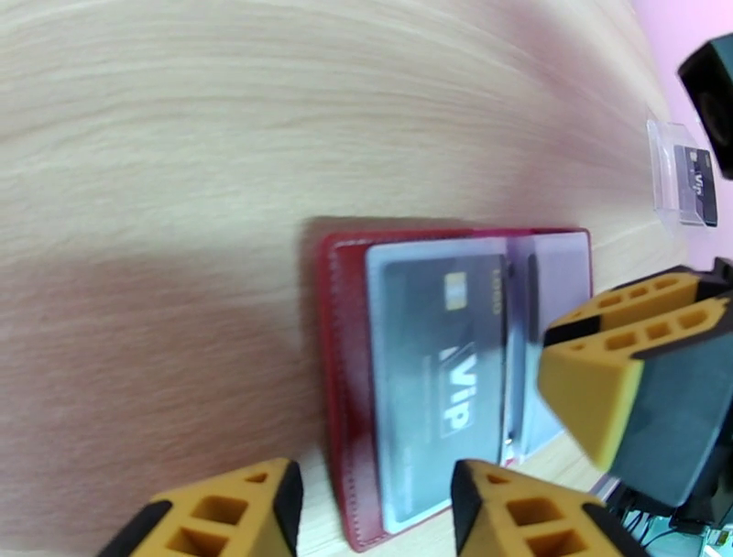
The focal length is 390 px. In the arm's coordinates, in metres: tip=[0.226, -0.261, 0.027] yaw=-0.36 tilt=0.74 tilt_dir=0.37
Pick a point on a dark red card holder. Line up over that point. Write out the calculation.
Dark red card holder: at (342, 250)
Going straight down, the gripper lands at: (350, 456)
Error right in the image: about -0.003 m
Error up in the image: about 0.057 m
Image right, in the arm's axes = (cos(yaw), sin(yaw)) = (cos(-0.36), sin(-0.36)) = (0.936, -0.352)
Image up, in the arm's axes = (-sin(yaw), cos(yaw)) = (0.352, 0.936)
Move = error right * image right + error up * image up = -0.003 * (0.936, -0.352) + 0.057 * (0.352, 0.936) = (0.017, 0.054) m
Goal = tip + move = (0.226, -0.261) + (0.017, 0.054) = (0.243, -0.207) m
Distance to move = sqrt(0.017^2 + 0.054^2) = 0.057 m
Lined up to begin with (within 0.02 m)? 0.057 >= 0.02, so no
